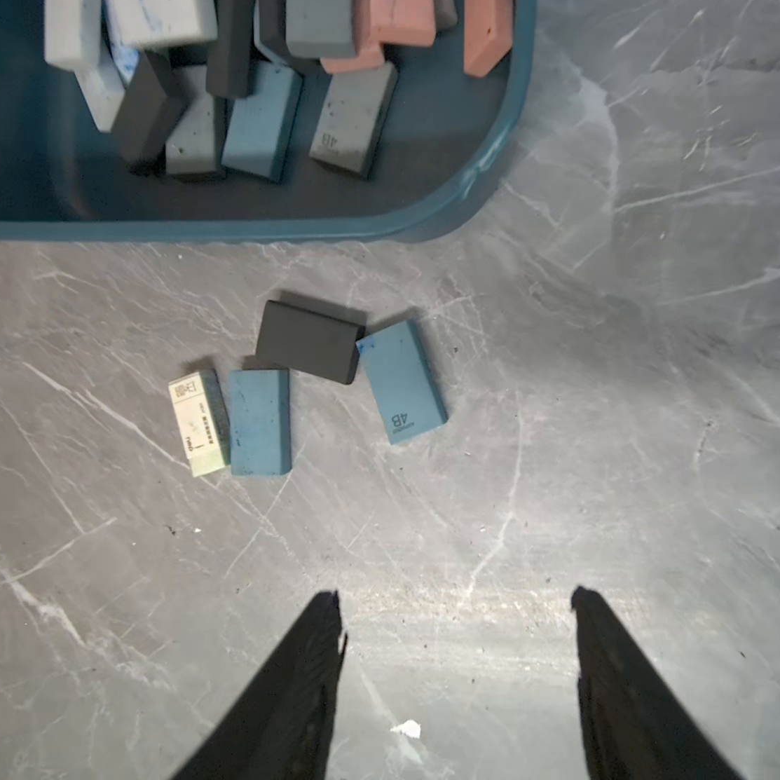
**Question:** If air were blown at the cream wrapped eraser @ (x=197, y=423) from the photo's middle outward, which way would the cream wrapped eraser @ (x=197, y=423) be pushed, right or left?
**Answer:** left

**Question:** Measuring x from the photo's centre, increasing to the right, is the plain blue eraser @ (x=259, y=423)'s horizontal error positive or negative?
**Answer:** negative

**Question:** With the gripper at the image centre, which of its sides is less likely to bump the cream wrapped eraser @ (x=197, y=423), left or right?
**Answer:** right

